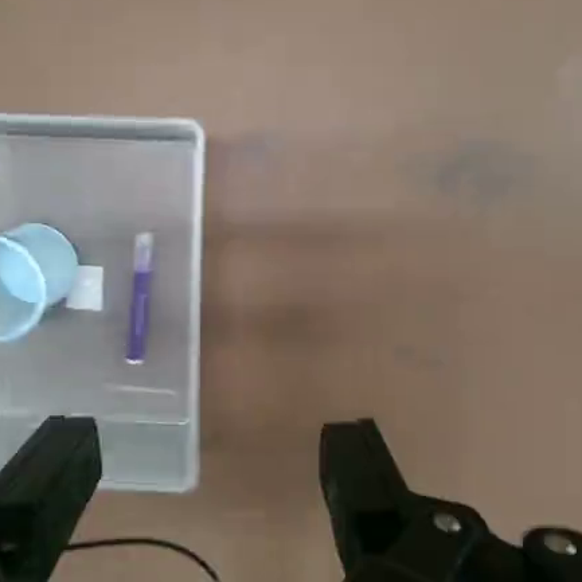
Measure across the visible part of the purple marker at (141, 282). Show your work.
Actual span ≈ 13.7 cm
Opposite edges: (135, 363), (145, 232)
Span in pixels = √((145 - 135)² + (363 - 232)²) = 131 px
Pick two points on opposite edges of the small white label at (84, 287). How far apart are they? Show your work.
Actual span ≈ 4.4 cm
Opposite edges: (84, 266), (84, 309)
Span in pixels = 309 - 266 = 43 px
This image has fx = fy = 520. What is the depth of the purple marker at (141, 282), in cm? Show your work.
Distance from the camera = focal length · actual span / span in pixels = 520 · 13.7 / 131 = 54.4 cm
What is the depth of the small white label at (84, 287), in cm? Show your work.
Distance from the camera = focal length · actual span / span in pixels = 520 · 4.4 / 43 = 53.2 cm
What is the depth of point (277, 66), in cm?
47.9
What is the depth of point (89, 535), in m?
0.58
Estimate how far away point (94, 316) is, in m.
0.53
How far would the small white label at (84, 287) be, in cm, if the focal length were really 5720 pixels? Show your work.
Distance from the camera = focal length · actual span / span in pixels = 5720 · 4.4 / 43 = 585.3 cm
